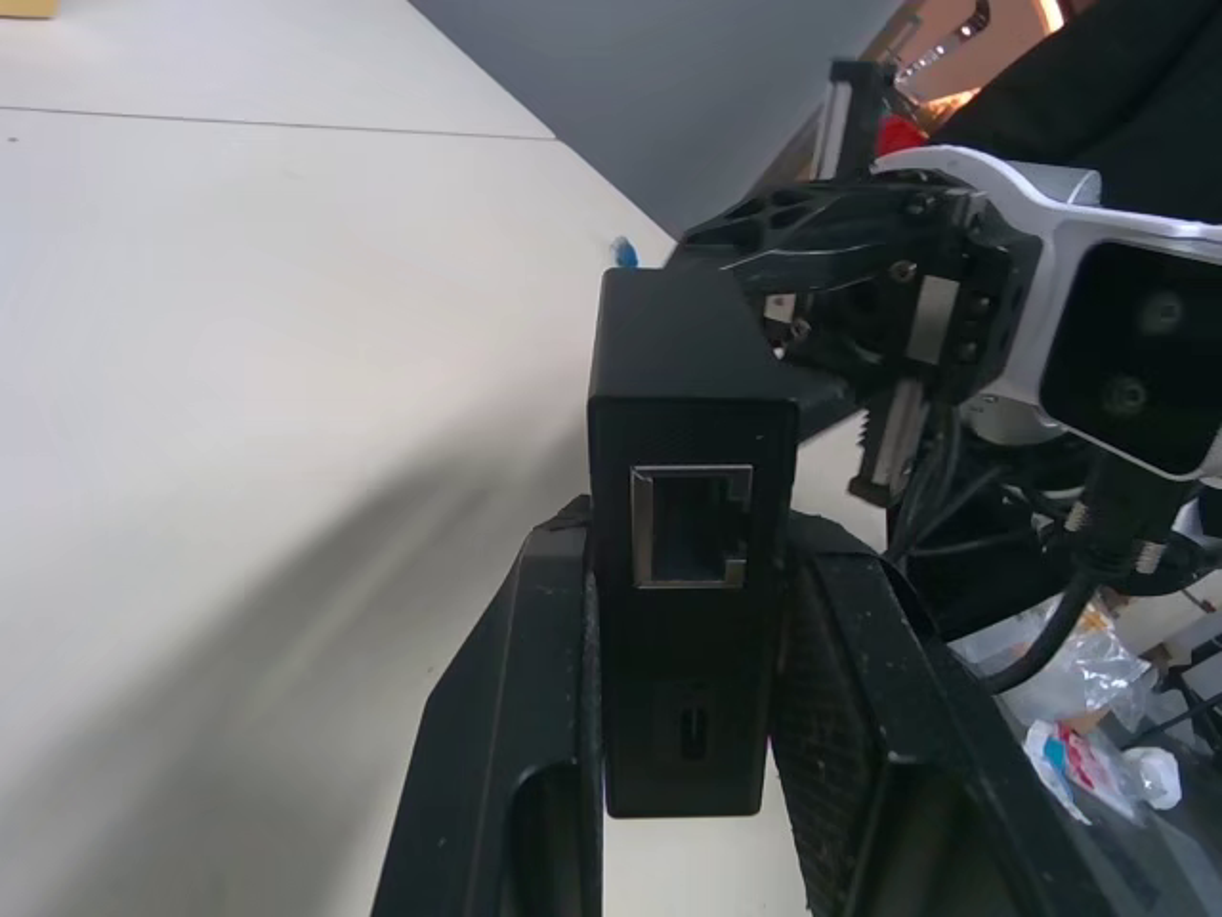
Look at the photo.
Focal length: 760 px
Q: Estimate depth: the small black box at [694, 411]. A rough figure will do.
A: approximately 7cm
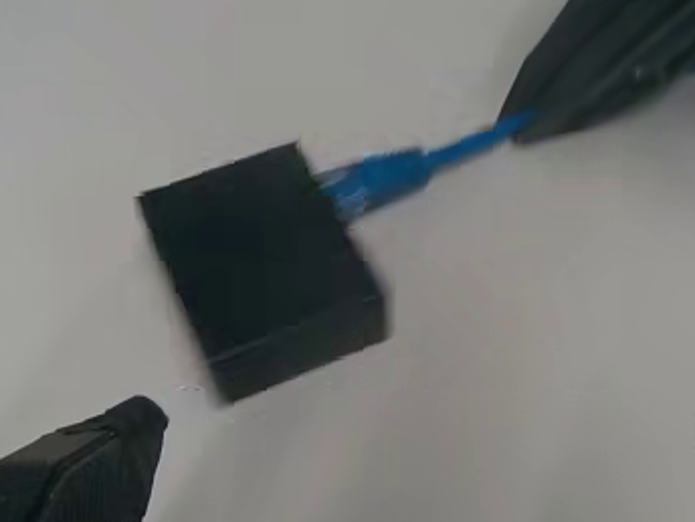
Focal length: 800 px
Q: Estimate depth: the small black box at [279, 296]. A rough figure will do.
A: approximately 18cm
